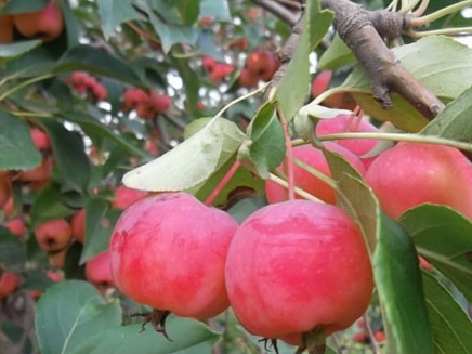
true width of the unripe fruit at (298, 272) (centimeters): 3.6
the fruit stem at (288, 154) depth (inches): 10.2
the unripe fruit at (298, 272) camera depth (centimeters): 23.3
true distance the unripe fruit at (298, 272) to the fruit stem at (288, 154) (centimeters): 4.0
